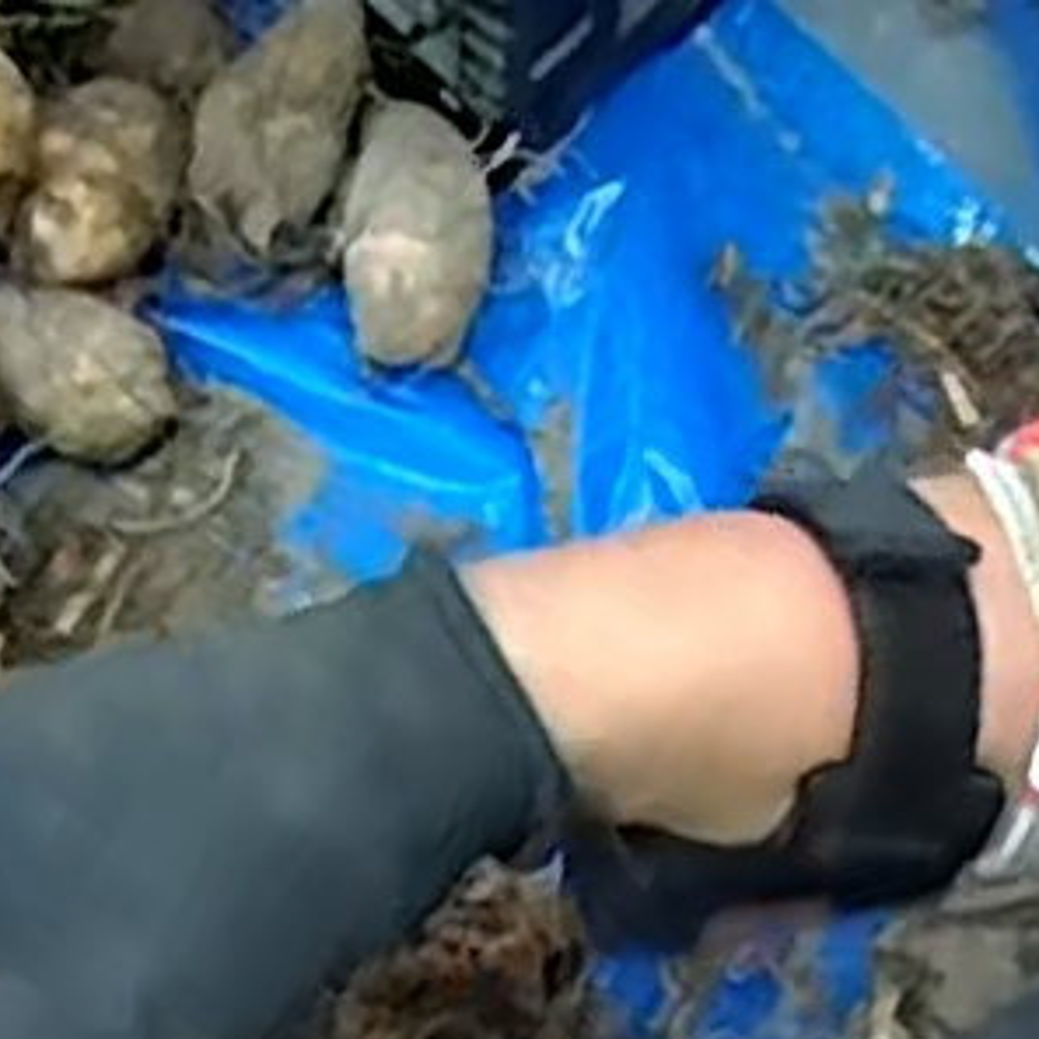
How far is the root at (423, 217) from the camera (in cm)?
54.7
